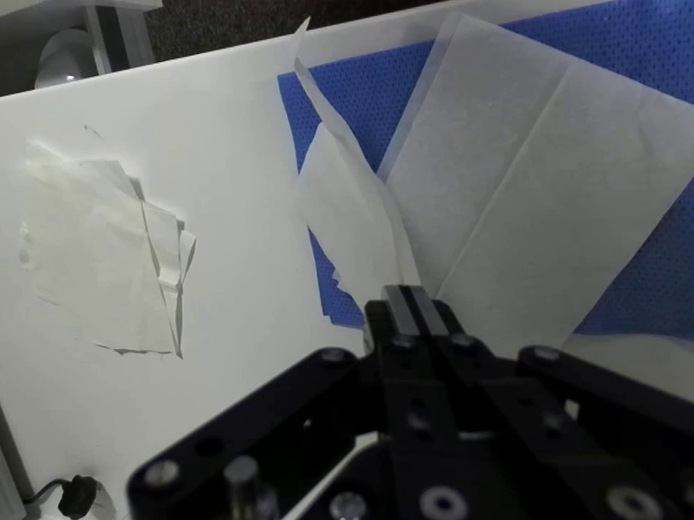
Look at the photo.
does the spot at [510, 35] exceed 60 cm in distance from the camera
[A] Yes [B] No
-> B
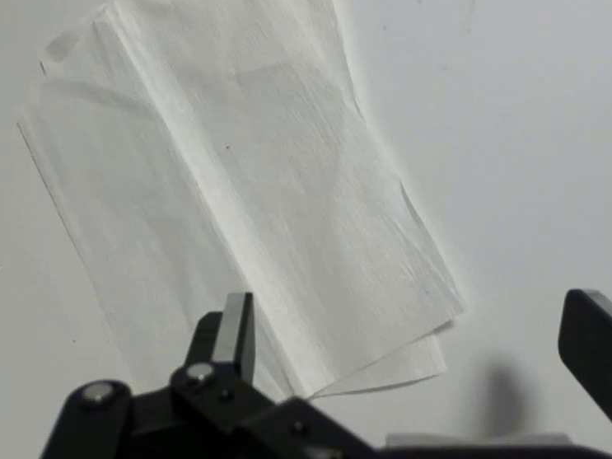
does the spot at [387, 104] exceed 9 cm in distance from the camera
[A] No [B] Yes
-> B
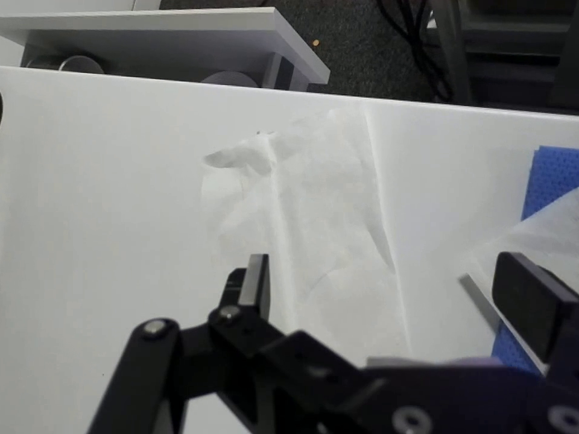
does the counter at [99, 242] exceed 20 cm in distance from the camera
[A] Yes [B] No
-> A
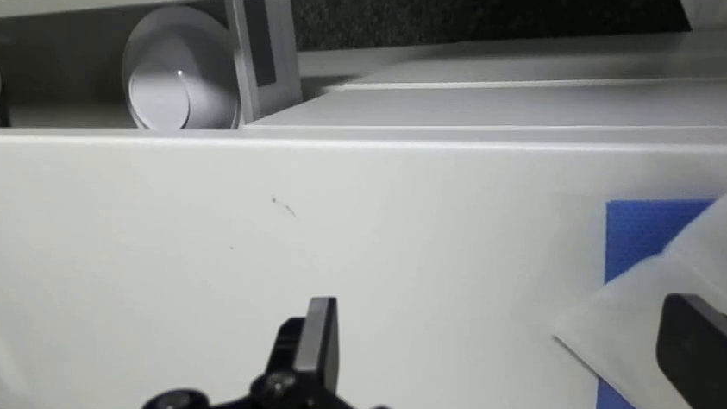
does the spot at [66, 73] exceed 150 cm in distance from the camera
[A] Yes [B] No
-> B
